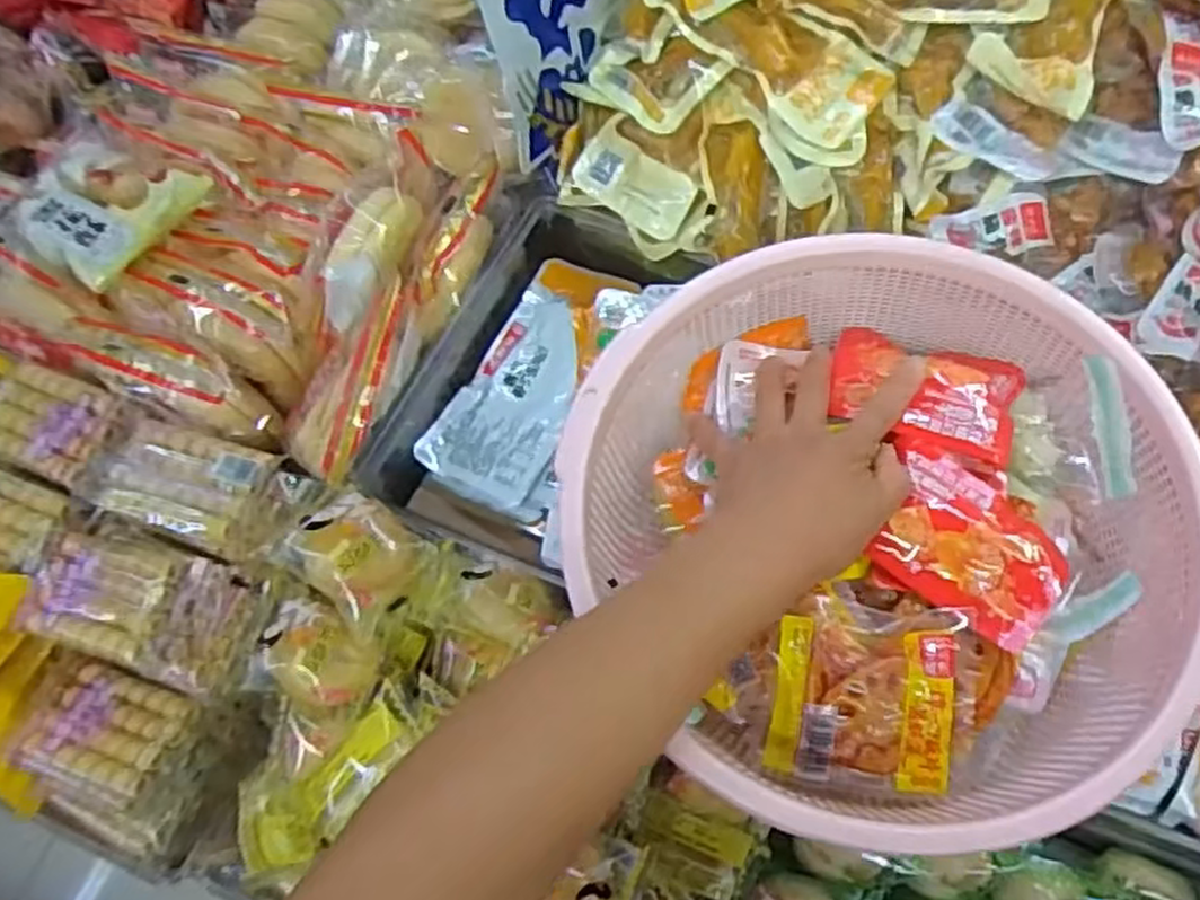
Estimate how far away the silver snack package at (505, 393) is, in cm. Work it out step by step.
Endpoints: (566, 302), (436, 480)
True span ≈ 14.9 cm
Span in pixels = √((566 − 436)² + (480 − 302)²) = 220 px
Focal length ≈ 880 px
Depth = focal length × true span ÷ span in pixels = 880 × 14.9 ÷ 220 = 59.6 cm
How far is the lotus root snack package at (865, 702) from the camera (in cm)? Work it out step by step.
Endpoints: (826, 593), (826, 778)
True span ≈ 9.0 cm
Span in pixels = 778 − 593 = 185 px
Depth = focal length × true span ÷ span in pixels = 880 × 9.0 ÷ 185 = 42.8 cm
